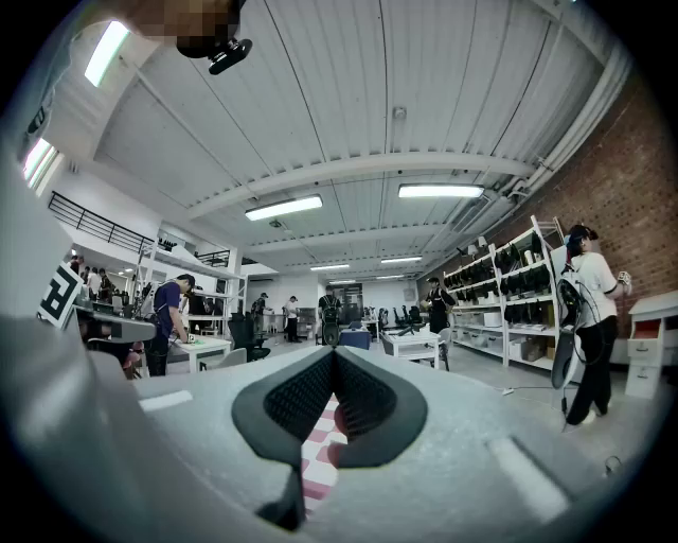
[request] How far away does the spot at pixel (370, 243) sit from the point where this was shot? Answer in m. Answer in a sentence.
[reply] The scene depth at the spot at pixel (370, 243) is 4.16 m.
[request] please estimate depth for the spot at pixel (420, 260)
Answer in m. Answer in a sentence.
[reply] From the lens, the spot at pixel (420, 260) is about 4.65 m away.
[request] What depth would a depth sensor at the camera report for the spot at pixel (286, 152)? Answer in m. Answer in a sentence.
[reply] The spot at pixel (286, 152) sits 1.60 m from the camera.
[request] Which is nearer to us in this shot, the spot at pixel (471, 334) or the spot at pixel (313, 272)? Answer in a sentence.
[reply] For the spot at pixel (471, 334) versus the spot at pixel (313, 272), closer to the camera is the spot at pixel (471, 334).
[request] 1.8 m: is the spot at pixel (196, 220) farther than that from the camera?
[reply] Yes.
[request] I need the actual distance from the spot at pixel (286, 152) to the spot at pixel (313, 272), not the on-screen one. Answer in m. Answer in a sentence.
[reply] Taking depth into account, the spot at pixel (286, 152) and the spot at pixel (313, 272) are 3.50 m apart.
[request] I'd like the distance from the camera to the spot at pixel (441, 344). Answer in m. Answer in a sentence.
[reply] From the look of it, the spot at pixel (441, 344) is 1.81 m from the camera.
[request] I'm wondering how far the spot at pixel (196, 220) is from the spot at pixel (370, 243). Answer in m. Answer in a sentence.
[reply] distance from the spot at pixel (370, 243) to the spot at pixel (196, 220) is roughly 4.09 m
